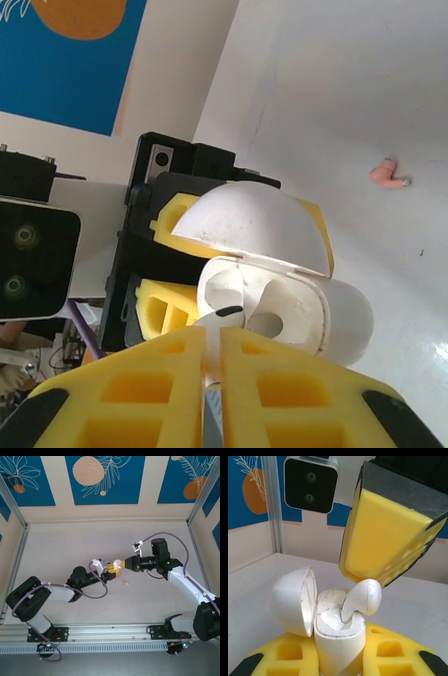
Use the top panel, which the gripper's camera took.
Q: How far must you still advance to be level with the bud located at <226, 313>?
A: 0.9 centimetres.
